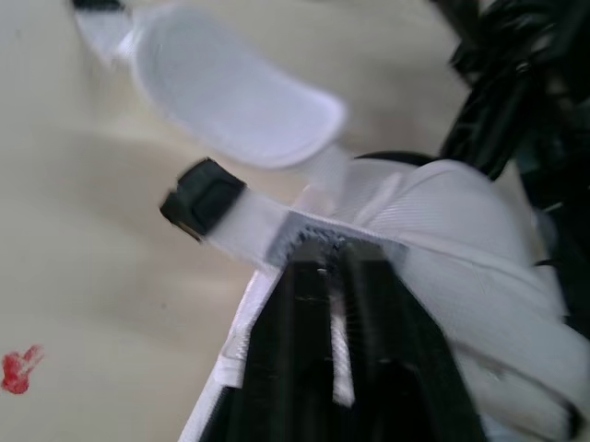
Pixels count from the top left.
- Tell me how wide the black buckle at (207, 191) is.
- 16mm
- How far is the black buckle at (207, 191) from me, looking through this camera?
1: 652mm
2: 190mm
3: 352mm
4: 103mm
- 4
